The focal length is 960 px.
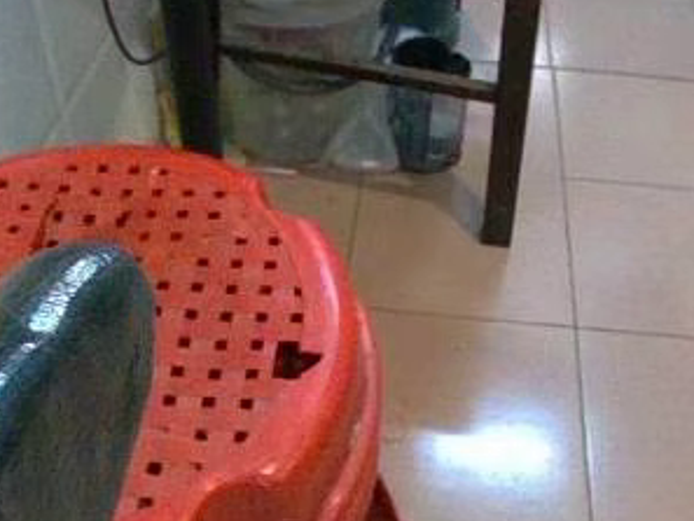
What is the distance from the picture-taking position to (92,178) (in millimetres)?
563

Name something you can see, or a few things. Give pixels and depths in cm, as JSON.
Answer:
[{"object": "stool", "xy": [209, 330], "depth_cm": 48.4}]

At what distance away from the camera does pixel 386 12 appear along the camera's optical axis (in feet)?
4.120

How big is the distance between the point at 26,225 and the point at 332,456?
21.6cm

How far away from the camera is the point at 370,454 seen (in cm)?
51.8

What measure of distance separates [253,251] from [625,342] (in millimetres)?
667

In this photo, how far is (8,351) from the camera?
2.98 inches

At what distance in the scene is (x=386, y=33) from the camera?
123.9cm

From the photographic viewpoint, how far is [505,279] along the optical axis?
113.8cm

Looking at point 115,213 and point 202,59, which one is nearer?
point 115,213

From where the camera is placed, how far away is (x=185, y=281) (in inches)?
19.95

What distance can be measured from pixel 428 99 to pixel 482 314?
0.284 metres

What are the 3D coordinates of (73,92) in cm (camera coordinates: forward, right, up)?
(94.2, -26.6, 16.5)

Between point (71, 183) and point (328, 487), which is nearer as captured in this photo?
point (328, 487)

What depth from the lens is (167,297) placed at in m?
0.498

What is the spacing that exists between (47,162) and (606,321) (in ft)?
2.352

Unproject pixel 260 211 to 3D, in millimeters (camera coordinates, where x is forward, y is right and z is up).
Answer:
(546, -49, 28)

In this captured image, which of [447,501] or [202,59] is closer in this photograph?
[202,59]
